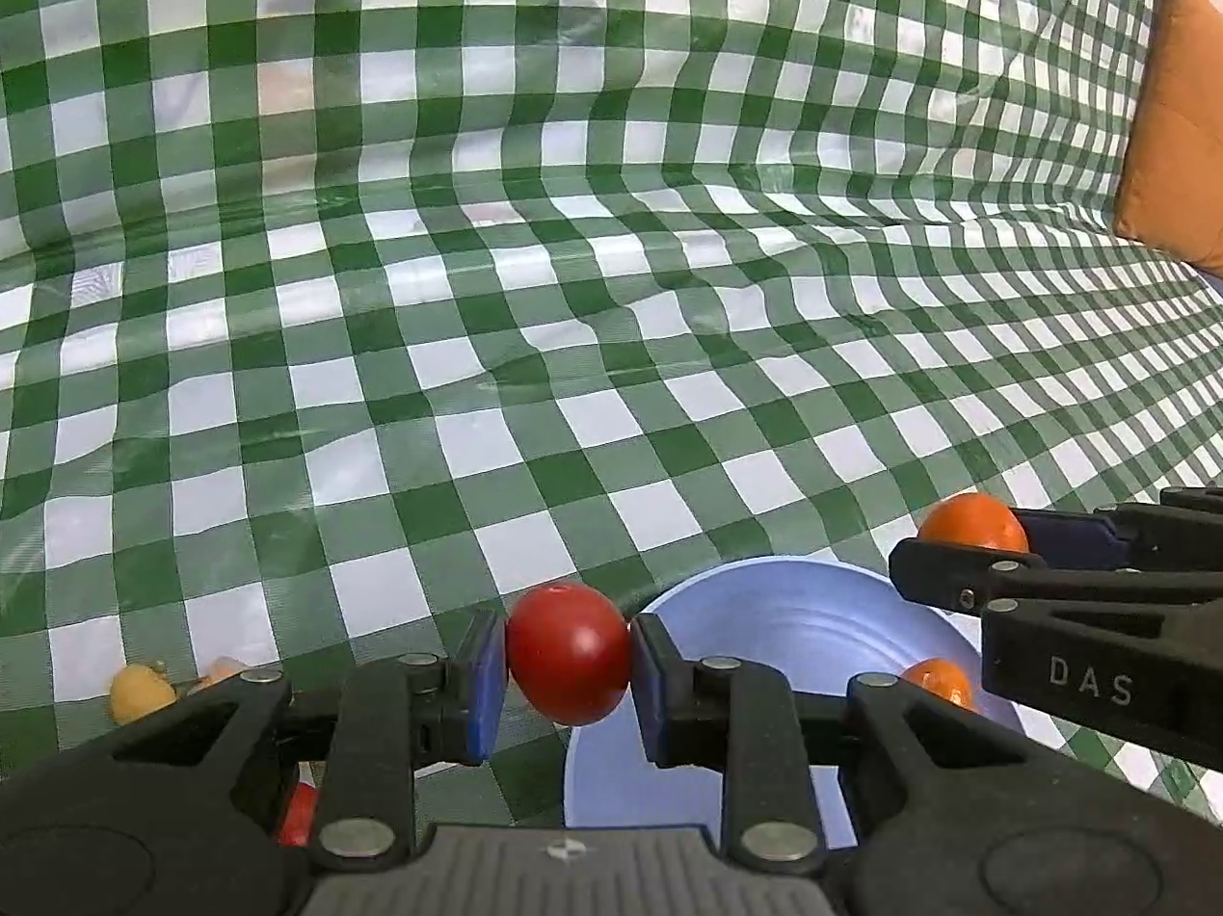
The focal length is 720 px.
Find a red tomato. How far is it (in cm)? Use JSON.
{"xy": [568, 637], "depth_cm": 13.9}
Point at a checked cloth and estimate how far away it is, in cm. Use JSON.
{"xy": [337, 232], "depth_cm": 39.3}
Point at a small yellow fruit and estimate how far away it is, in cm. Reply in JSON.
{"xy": [139, 689], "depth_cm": 20.4}
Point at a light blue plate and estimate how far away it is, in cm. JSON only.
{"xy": [824, 623], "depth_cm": 28.0}
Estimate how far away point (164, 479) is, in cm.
27.2
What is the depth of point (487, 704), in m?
0.11
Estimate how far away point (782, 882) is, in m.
0.05
